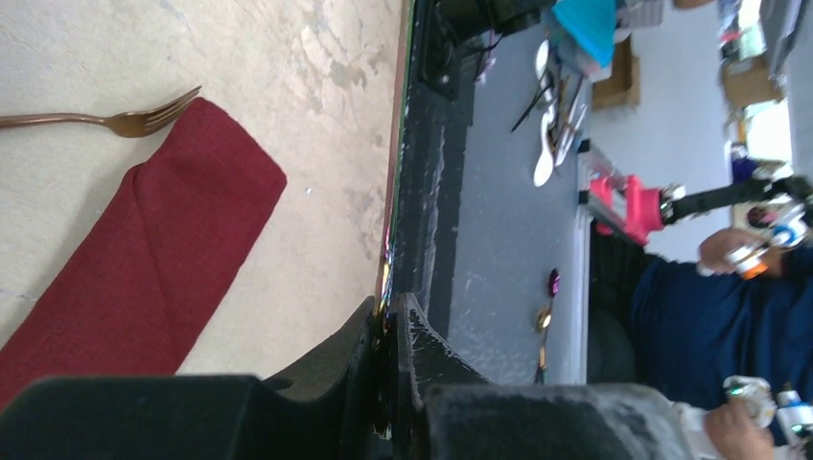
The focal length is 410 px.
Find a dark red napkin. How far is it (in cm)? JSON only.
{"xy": [117, 320], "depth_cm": 22.6}
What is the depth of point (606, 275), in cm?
109.9
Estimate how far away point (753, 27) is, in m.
2.177
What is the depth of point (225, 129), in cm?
26.7
